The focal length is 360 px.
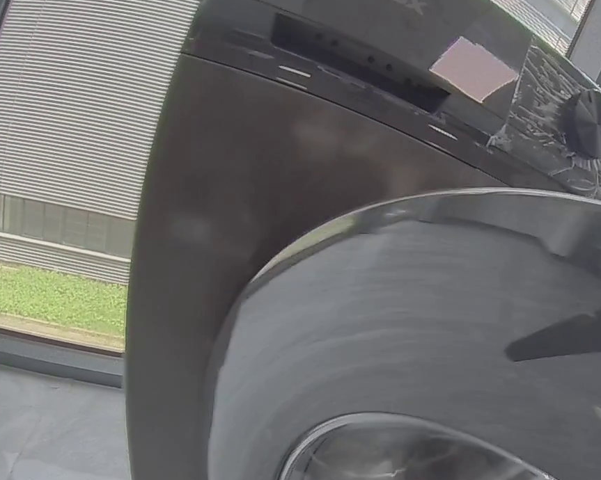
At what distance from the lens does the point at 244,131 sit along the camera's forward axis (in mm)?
238

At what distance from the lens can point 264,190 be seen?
249 millimetres

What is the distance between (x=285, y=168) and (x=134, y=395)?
209 mm

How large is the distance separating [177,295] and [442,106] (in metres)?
0.221

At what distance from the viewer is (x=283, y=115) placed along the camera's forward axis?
23.7cm

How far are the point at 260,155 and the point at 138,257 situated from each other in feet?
0.343

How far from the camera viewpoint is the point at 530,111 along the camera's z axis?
234mm

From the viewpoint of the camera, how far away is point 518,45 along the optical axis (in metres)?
0.230

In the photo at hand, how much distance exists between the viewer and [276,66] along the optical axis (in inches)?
9.01

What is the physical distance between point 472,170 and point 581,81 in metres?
0.133

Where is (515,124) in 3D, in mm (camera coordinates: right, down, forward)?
(147, -92, 234)

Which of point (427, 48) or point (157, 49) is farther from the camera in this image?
point (157, 49)

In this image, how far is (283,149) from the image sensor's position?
24.2cm

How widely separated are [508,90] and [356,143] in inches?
4.59

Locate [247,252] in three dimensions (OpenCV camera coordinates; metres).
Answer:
(-0.036, 0.008, 0.258)

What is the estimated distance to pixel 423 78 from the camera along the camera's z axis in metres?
0.227

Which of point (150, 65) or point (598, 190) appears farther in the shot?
point (150, 65)

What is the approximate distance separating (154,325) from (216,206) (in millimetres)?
98

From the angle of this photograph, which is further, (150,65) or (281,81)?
(150,65)

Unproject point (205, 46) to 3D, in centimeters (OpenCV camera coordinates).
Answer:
(-6.2, -11.7, 22.4)

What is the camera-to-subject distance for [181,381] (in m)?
0.279
